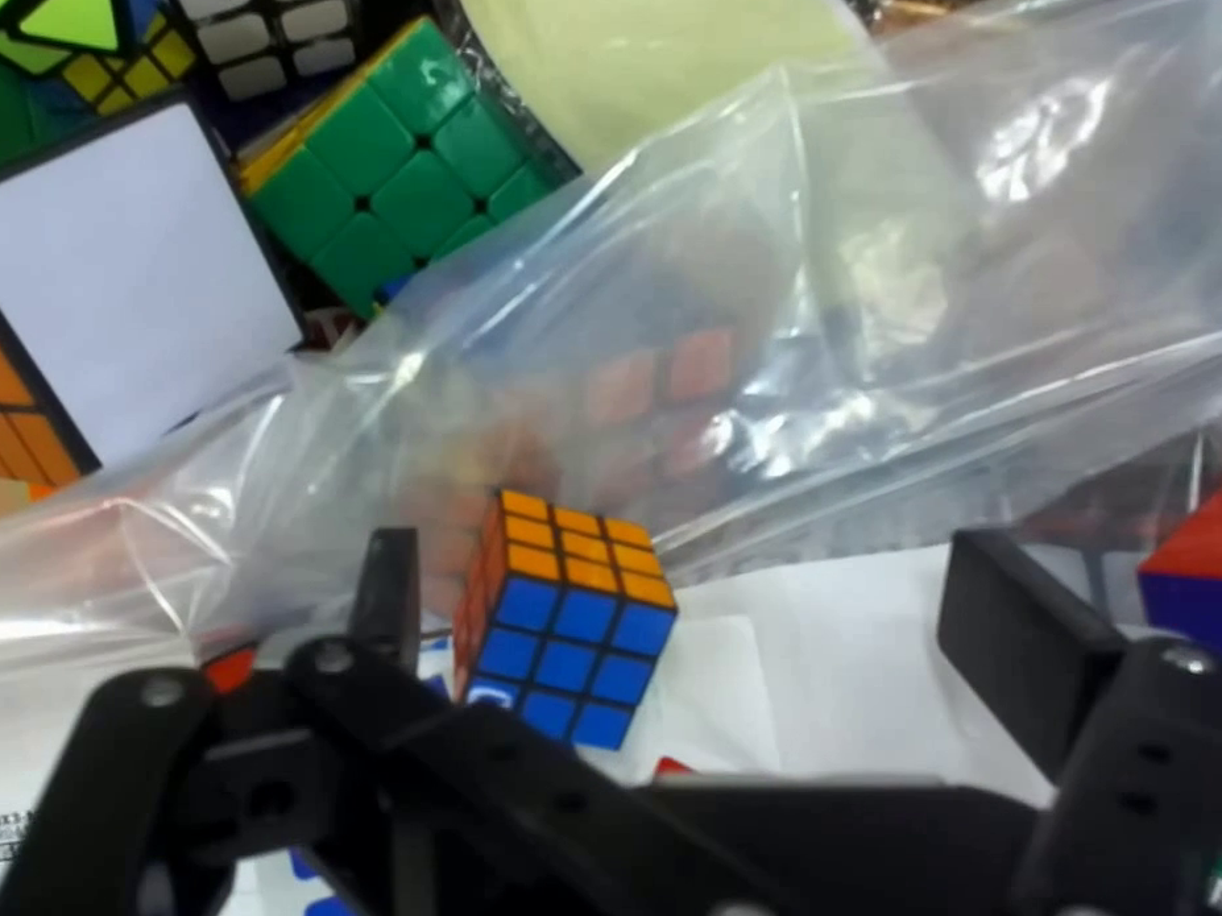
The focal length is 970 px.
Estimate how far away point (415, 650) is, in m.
0.134
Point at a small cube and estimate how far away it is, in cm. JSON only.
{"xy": [566, 610], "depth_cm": 15.3}
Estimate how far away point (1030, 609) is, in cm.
13.4
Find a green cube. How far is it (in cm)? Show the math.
Position in the image: (361, 143)
Edges: (331, 110), (393, 174)
Span in pixels = √((393 − 331)² + (174 − 110)²) = 89 px
Actual span ≈ 1.8 cm
Distance from the camera = focal length × actual span ÷ span in pixels = 970 × 1.8 ÷ 89 = 19.6 cm
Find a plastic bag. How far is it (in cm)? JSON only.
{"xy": [999, 255], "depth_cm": 17.8}
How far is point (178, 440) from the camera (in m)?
0.158
